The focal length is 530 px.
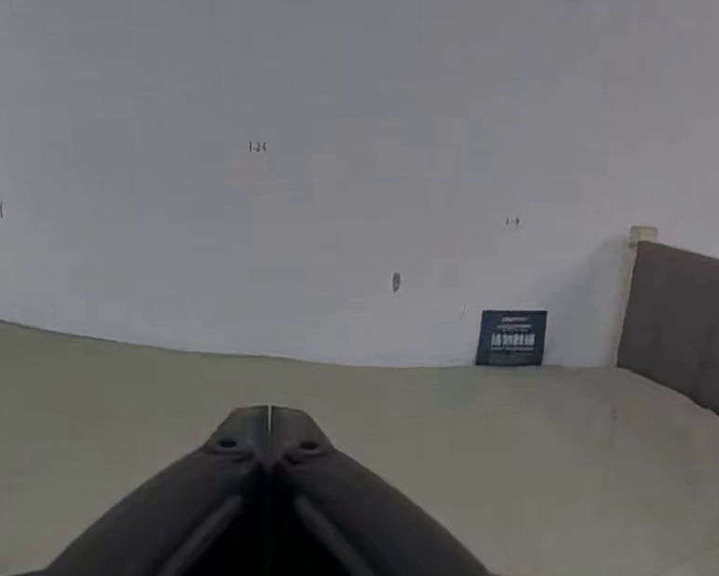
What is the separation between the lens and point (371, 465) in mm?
782

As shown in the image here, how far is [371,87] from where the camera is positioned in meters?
1.123

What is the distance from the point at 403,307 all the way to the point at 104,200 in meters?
0.746

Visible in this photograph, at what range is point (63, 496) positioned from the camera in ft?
1.865

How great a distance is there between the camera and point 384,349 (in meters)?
1.270

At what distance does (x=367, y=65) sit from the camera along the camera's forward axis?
1.109 meters

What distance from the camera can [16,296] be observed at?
44.06 inches

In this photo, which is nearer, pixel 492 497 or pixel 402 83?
pixel 492 497

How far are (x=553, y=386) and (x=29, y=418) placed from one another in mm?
1023

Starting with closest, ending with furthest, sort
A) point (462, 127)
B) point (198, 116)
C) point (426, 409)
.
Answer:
point (426, 409)
point (198, 116)
point (462, 127)

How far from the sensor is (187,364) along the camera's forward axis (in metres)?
1.077

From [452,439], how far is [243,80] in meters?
0.852

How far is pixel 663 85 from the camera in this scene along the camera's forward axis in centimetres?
122.6

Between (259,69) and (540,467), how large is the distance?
3.165ft

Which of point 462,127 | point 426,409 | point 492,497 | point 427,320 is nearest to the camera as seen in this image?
point 492,497

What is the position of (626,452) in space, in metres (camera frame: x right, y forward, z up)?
(0.452, 0.814, -0.292)

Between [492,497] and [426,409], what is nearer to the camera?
[492,497]

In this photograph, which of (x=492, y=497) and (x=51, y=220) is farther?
(x=51, y=220)

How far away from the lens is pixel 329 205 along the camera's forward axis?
117.2 centimetres

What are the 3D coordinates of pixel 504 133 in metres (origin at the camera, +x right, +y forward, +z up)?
(0.354, 1.192, 0.352)

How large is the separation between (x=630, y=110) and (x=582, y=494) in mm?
982

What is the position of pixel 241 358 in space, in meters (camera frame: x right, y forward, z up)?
(-0.256, 1.149, -0.162)

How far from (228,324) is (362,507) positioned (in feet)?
3.815
